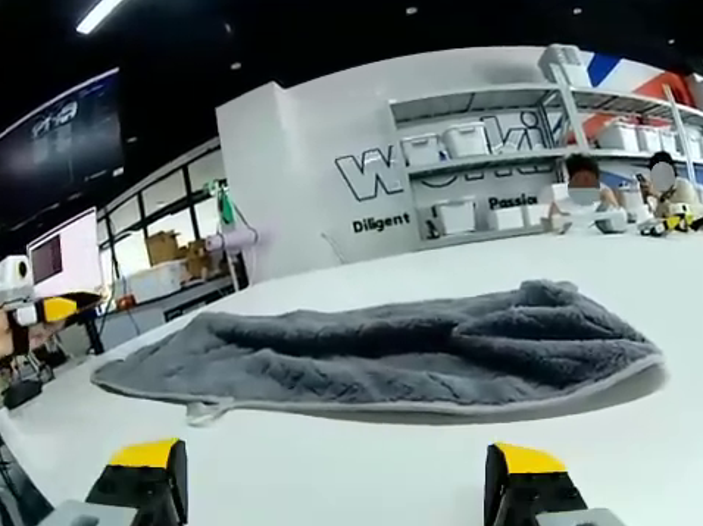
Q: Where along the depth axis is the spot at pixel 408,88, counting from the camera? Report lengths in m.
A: Around 2.617 m.
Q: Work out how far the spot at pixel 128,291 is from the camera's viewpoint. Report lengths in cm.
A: Around 203.6 cm.
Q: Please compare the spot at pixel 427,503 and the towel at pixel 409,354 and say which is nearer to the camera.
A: The spot at pixel 427,503.
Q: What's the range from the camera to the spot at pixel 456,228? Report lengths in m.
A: Around 2.312 m.
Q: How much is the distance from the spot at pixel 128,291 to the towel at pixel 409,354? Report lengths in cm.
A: Around 257.2 cm.
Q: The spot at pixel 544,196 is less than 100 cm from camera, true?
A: No.
